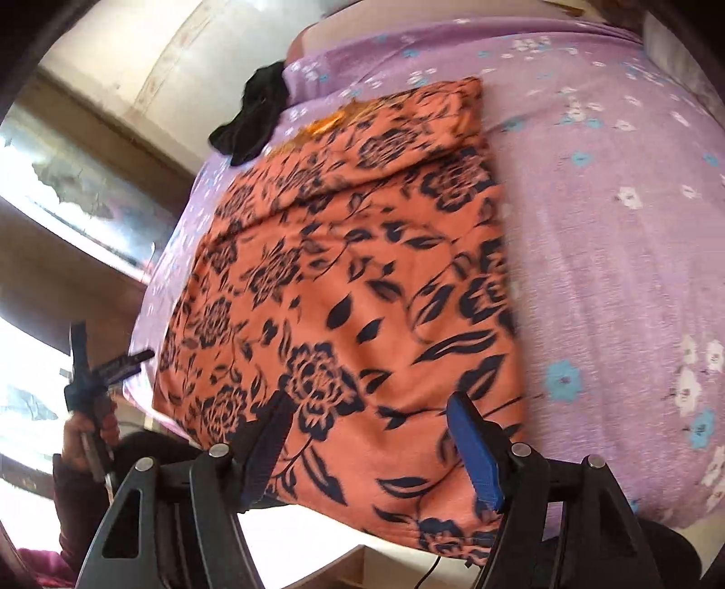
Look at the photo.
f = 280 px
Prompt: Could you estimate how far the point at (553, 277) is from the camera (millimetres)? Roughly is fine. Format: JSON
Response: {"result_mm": 152}

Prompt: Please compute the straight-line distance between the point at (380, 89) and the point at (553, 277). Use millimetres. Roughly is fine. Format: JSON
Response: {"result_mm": 462}

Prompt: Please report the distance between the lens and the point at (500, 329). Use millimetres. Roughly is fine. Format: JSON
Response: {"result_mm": 144}

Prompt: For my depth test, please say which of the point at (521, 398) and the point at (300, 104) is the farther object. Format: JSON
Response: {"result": "point at (300, 104)"}

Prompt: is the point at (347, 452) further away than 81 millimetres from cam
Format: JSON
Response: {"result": true}

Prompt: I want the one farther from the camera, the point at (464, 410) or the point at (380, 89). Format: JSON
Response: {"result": "point at (380, 89)"}

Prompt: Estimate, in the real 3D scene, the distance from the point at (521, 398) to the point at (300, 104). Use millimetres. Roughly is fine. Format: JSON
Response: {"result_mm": 706}

